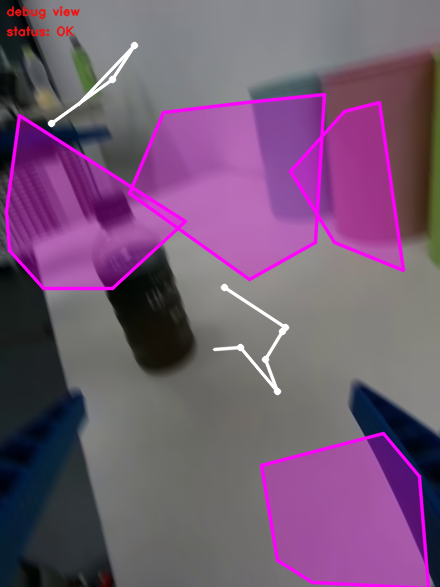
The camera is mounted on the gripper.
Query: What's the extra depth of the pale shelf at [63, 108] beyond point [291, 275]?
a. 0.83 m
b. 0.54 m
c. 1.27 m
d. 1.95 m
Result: a
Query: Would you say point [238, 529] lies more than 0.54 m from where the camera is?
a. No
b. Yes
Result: a
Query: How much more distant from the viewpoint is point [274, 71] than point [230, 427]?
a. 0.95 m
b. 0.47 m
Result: b
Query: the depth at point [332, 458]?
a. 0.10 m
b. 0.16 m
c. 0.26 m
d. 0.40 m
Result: c
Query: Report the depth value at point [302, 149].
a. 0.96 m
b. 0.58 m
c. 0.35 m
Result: b
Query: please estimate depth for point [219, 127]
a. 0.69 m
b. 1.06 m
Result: b
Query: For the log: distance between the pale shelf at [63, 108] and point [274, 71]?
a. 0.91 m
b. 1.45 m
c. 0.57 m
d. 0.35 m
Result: a
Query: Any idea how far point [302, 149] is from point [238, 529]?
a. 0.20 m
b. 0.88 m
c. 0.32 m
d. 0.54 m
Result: d
